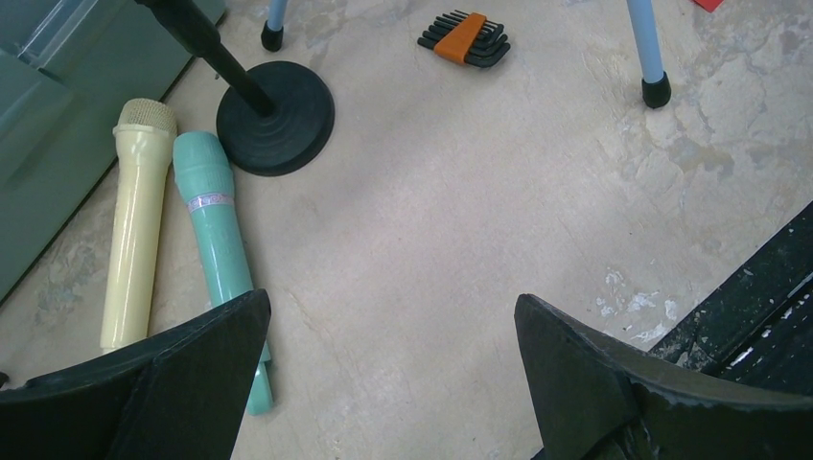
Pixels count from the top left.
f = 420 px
1. Which vertical line of a 3x3 composition grid lies closer to the round-base holder at (272,143): left or right?
left
2. If this photo were mirrored horizontally, on which side of the gripper would the teal microphone at (204,177) appear, left or right?
right
3. Which way, left or right, would I slide the gripper in a photo edit to move it toward the teal microphone at (204,177)?
left
